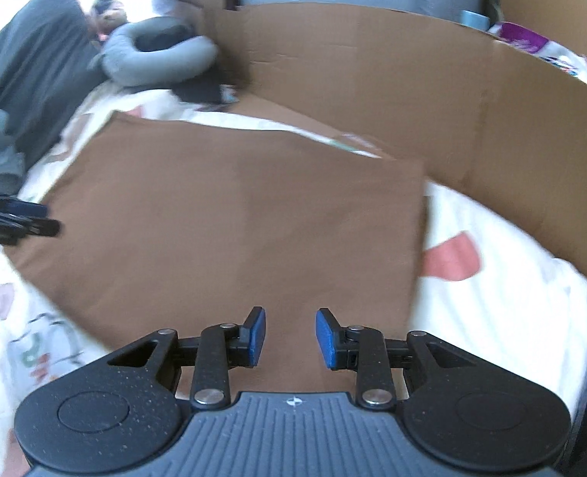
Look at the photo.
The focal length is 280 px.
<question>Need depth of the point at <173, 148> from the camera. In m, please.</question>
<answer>0.374 m</answer>
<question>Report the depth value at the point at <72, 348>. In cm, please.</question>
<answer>20.1 cm</answer>
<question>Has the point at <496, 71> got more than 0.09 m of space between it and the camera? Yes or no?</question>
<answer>yes</answer>
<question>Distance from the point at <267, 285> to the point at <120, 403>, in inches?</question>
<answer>7.8 in</answer>
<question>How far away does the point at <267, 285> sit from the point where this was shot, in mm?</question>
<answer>241 mm</answer>
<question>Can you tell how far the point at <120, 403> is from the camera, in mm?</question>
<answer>45 mm</answer>
